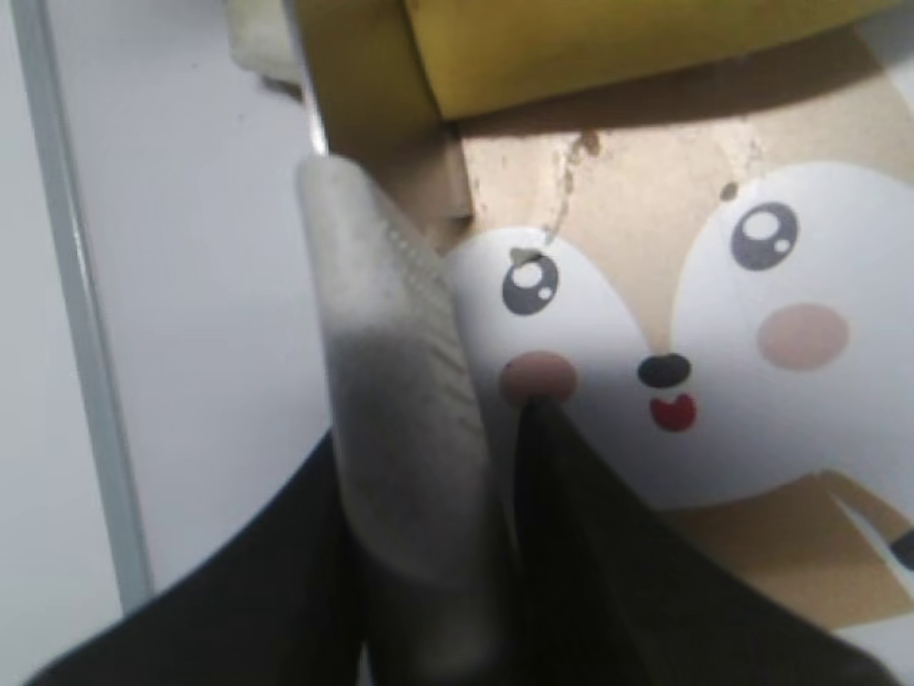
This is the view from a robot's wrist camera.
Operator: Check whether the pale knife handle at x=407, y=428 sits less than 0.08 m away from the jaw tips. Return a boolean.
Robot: true
